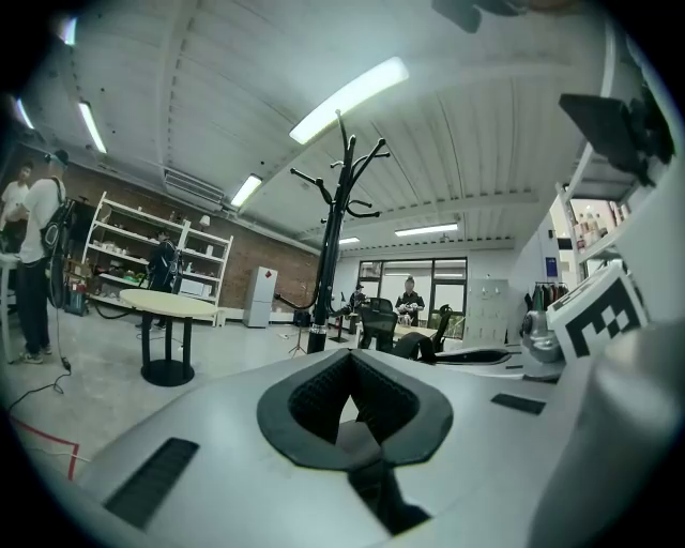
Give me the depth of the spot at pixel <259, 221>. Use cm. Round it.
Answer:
The depth is 397 cm.
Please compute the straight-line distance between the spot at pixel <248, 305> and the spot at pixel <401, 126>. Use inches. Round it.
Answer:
The distance is about 173 in.
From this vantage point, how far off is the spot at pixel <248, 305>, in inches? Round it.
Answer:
Depth: 140 in.
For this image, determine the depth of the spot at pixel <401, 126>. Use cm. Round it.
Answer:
Depth: 133 cm.
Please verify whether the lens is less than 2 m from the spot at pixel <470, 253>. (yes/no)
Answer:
no
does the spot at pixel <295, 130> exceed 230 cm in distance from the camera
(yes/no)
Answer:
no
